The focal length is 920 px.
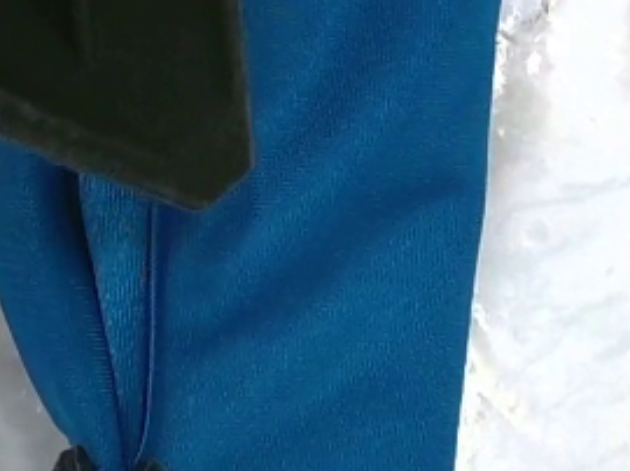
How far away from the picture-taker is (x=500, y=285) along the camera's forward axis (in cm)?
17.2

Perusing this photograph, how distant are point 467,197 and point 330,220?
0.024 meters

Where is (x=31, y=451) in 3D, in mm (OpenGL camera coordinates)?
(-52, -39, -160)

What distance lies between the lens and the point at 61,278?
0.135 metres

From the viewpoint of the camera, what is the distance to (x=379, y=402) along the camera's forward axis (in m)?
0.154

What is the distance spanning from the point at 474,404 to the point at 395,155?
0.163 ft

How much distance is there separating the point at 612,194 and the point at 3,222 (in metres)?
0.107

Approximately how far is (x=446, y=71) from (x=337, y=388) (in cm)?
5.3

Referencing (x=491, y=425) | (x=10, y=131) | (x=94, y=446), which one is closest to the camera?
(x=10, y=131)

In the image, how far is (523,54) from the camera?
0.567 feet

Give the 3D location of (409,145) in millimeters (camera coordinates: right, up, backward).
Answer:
(14, 14, -154)

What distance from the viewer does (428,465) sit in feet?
0.517

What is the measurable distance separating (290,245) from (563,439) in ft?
0.215

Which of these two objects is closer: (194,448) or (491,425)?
(194,448)

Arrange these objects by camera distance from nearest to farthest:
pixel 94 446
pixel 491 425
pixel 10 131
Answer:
1. pixel 10 131
2. pixel 94 446
3. pixel 491 425

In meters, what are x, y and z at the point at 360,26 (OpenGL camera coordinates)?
(0.006, 0.032, -0.151)

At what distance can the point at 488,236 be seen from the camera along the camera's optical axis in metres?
0.172

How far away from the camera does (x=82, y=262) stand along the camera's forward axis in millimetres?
137

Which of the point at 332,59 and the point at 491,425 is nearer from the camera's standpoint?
the point at 332,59

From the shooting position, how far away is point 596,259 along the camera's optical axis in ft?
0.572

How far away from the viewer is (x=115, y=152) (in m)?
0.094

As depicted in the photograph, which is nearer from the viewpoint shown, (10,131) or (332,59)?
(10,131)

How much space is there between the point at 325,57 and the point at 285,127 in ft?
0.041
